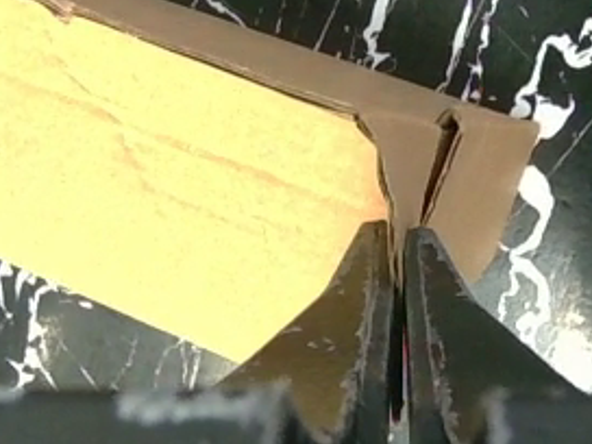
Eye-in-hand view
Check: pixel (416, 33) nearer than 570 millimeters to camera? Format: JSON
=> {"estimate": true}
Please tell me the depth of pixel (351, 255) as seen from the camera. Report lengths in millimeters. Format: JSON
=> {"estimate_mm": 127}
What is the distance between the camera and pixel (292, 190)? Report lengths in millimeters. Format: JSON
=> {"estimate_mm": 169}
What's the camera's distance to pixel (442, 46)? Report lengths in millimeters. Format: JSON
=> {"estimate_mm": 335}
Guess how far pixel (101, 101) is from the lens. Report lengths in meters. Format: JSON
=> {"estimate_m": 0.184}
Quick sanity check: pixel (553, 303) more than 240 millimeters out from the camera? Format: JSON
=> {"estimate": true}
